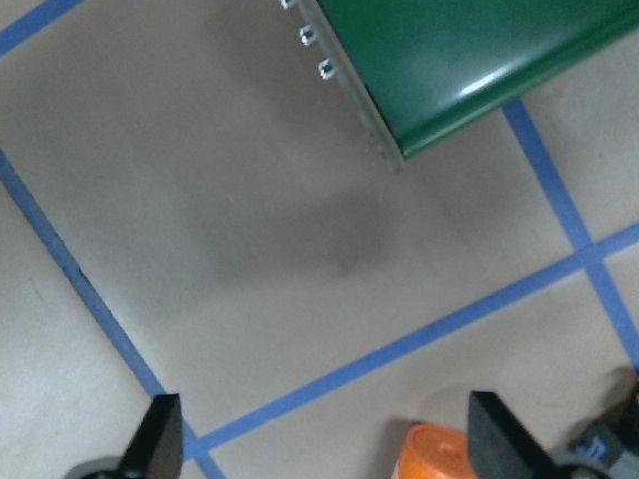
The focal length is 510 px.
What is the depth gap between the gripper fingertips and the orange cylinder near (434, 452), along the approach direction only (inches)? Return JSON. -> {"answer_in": 3.6}
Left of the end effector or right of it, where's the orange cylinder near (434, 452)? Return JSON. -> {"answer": "right"}
